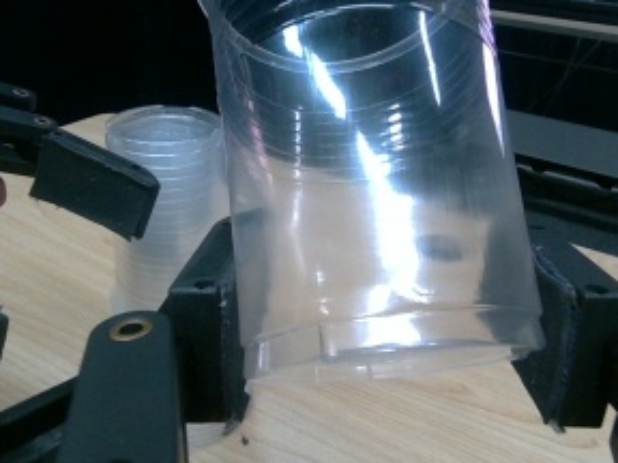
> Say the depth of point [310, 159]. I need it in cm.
6.9 cm.
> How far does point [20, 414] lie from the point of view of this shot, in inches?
2.6 in.
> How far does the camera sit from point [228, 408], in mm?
76 mm.
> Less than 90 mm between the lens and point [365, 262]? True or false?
True.
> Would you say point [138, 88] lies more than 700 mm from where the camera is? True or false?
True.
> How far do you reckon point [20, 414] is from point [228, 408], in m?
0.029 m.
